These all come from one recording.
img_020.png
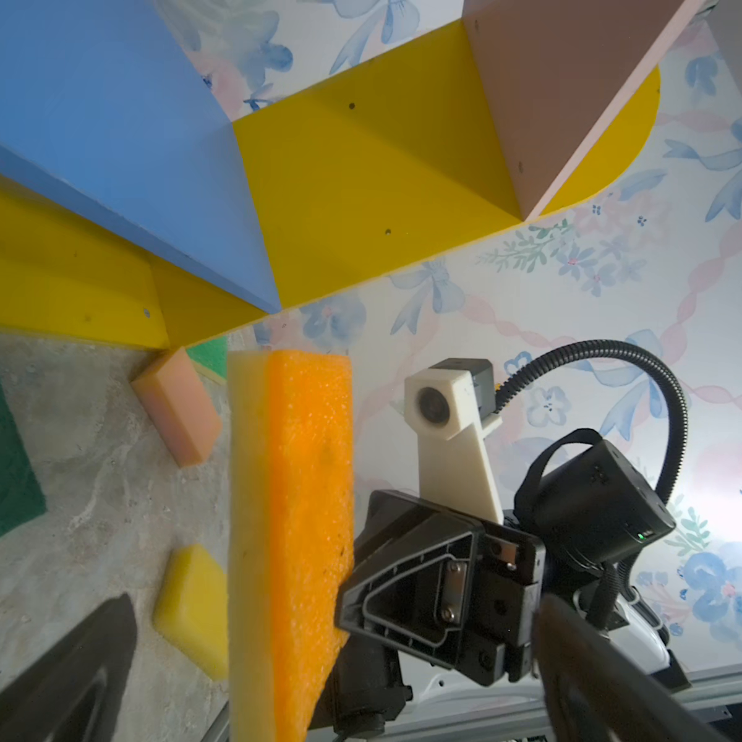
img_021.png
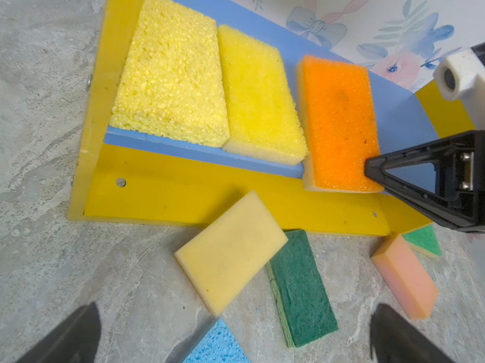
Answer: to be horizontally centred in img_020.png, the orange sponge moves right.
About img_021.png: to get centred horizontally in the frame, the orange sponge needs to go left.
